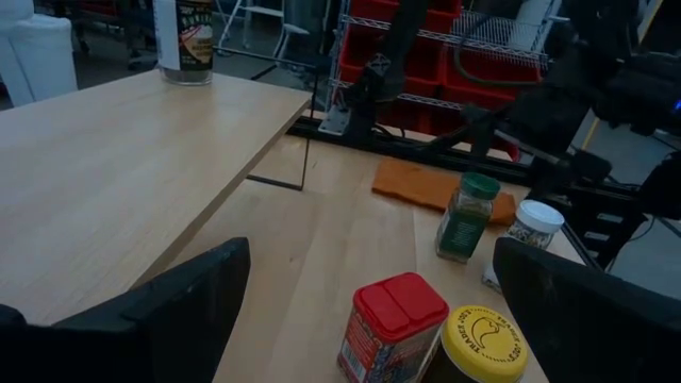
(1) Are both of these false from the camera's view: 'the green-lidded spice jar @ (x=466, y=217) is left of the gripper' and 'the gripper is right of the green-lidded spice jar @ (x=466, y=217)'?
Options: no | yes
Solution: yes
(2) To centre the yellow lid in the photo, should the yellow lid be slid right or left, as seen from the camera?
Options: right | left
Solution: left
(3) In a coordinate system for this image where y increases upward, would the yellow lid get a higher y value than the green-lidded spice jar @ (x=466, y=217)?
Options: no | yes
Solution: no
(4) If the gripper moves right in the camera's view, relative to the yellow lid is it heading toward it or away from it?
Options: away from it | toward it
Solution: toward it
